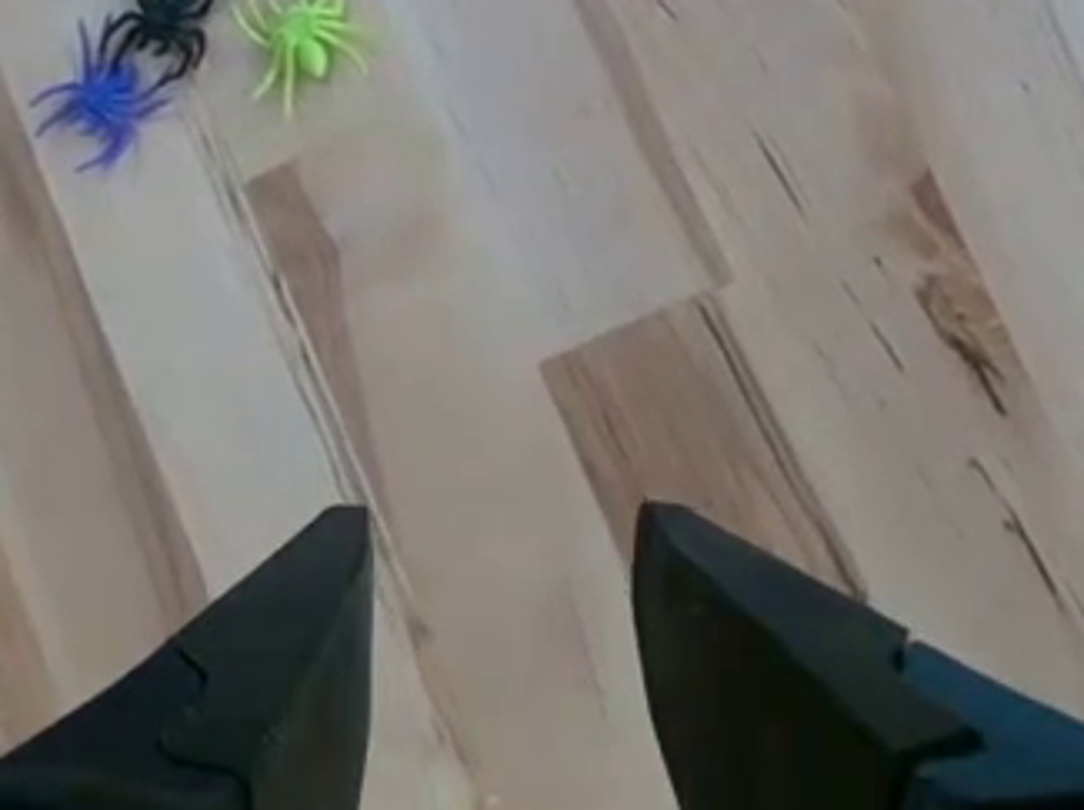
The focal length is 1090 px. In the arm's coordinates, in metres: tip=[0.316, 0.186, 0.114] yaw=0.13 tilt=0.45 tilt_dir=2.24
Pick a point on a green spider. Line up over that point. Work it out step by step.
Green spider: at (301, 31)
Where the gripper would land: (605, 463)
Error right in the picture ≈ -0.065 m
Error up in the picture ≈ 0.095 m
Picture right, in the arm's axes = (cos(yaw), sin(yaw)) = (cos(0.13), sin(0.13)) = (0.992, 0.130)
Picture up, in the arm's axes = (-sin(yaw), cos(yaw)) = (-0.130, 0.992)
Move = error right × picture right + error up × picture up = -0.065 × (0.992, 0.130) + 0.095 × (-0.130, 0.992) = (-0.077, 0.086) m
Target = tip + move = (0.316, 0.186) + (-0.077, 0.086) = (0.239, 0.272) m
Distance to move = √((-0.077)² + 0.086²) = 0.115 m
Lined up already (within 0.02 m)? 0.115 ≥ 0.02, so no
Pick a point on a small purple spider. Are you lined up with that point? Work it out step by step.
Small purple spider: at (108, 101)
Where the gripper would land: (605, 463)
Error right in the picture ≈ -0.112 m
Error up in the picture ≈ 0.082 m
Picture right, in the arm's axes = (cos(yaw), sin(yaw)) = (cos(0.13), sin(0.13)) = (0.992, 0.130)
Picture up, in the arm's axes = (-sin(yaw), cos(yaw)) = (-0.130, 0.992)
Move = error right × picture right + error up × picture up = -0.112 × (0.992, 0.130) + 0.082 × (-0.130, 0.992) = (-0.122, 0.067) m
Target = tip + move = (0.316, 0.186) + (-0.122, 0.067) = (0.194, 0.253) m
Distance to move = √((-0.122)² + 0.067²) = 0.139 m
Lined up (within 0.02 m)? 0.139 ≥ 0.02, so no
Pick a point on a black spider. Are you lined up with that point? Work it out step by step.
Black spider: at (168, 15)
Where the gripper would land: (605, 463)
Error right in the picture ≈ -0.098 m
Error up in the picture ≈ 0.102 m
Picture right, in the arm's axes = (cos(yaw), sin(yaw)) = (cos(0.13), sin(0.13)) = (0.992, 0.130)
Picture up, in the arm's axes = (-sin(yaw), cos(yaw)) = (-0.130, 0.992)
Move = error right × picture right + error up × picture up = -0.098 × (0.992, 0.130) + 0.102 × (-0.130, 0.992) = (-0.110, 0.088) m
Target = tip + move = (0.316, 0.186) + (-0.110, 0.088) = (0.206, 0.274) m
Distance to move = √((-0.110)² + 0.088²) = 0.141 m
Lined up (within 0.02 m)? 0.141 ≥ 0.02, so no
